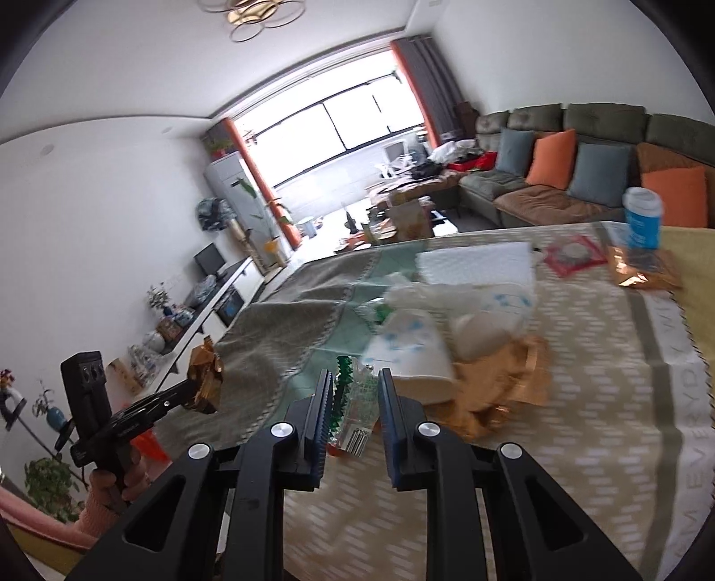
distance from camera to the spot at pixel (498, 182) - 1.57 m
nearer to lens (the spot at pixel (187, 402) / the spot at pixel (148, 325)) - The spot at pixel (187, 402)
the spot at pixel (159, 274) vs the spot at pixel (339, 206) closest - The spot at pixel (159, 274)
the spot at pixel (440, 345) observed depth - 0.21 m
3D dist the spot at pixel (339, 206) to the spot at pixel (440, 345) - 4.85 m
